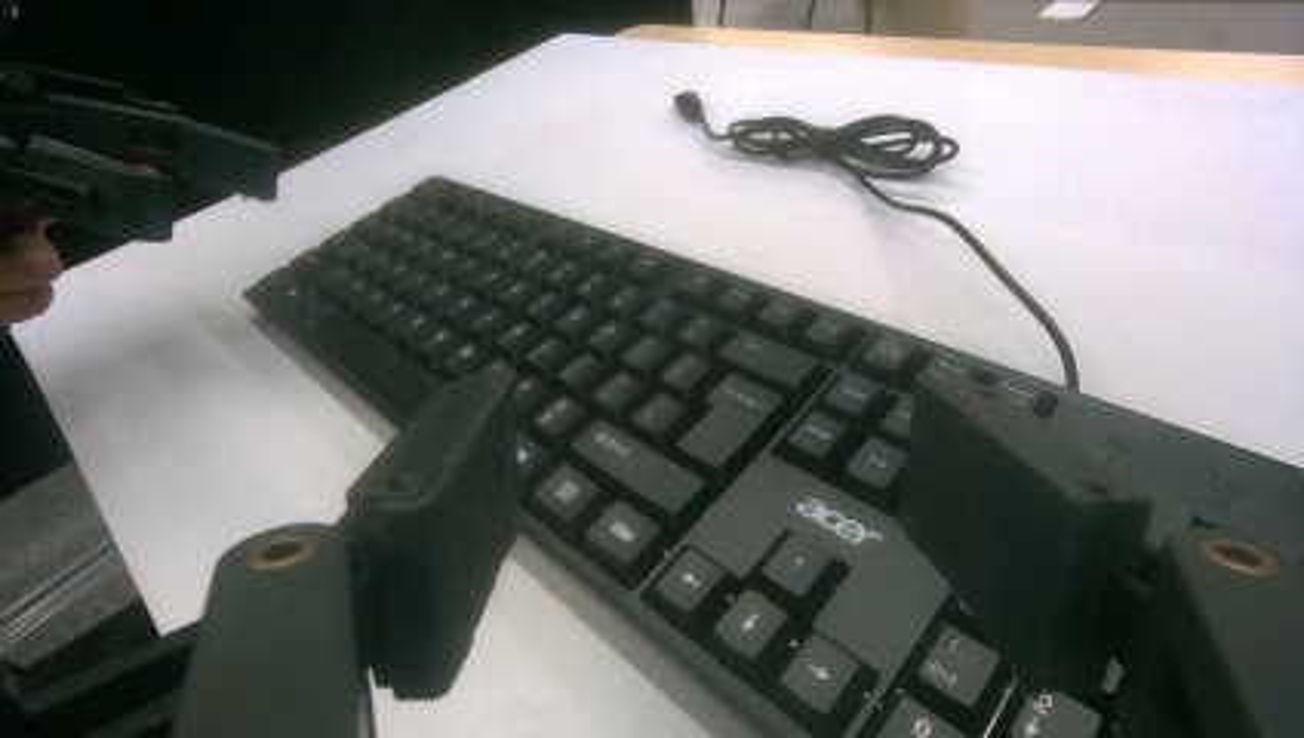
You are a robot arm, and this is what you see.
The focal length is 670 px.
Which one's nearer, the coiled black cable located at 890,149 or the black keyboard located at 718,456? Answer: the black keyboard
